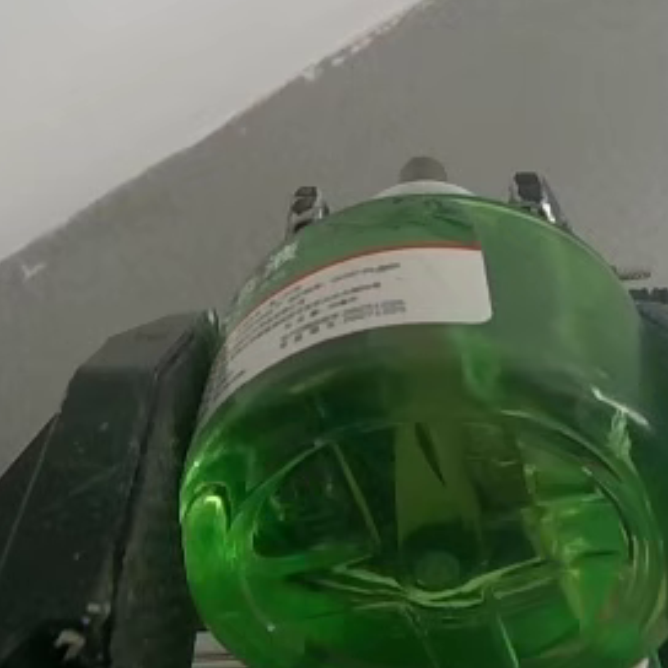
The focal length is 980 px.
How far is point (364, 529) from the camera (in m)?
0.075
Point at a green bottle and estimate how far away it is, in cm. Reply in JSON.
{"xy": [438, 504], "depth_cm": 7.3}
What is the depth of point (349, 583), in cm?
7.8
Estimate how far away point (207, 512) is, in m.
0.076
